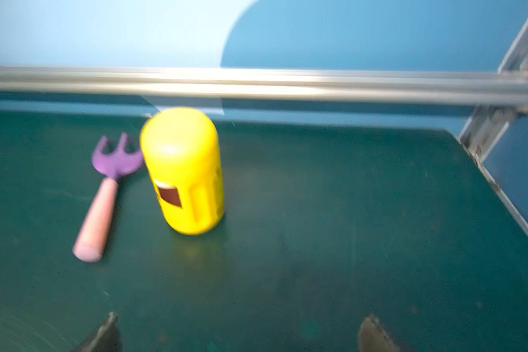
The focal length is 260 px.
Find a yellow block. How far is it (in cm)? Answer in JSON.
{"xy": [178, 135], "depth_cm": 25.4}
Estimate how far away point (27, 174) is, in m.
0.424
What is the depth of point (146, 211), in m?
0.354
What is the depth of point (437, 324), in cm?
24.5
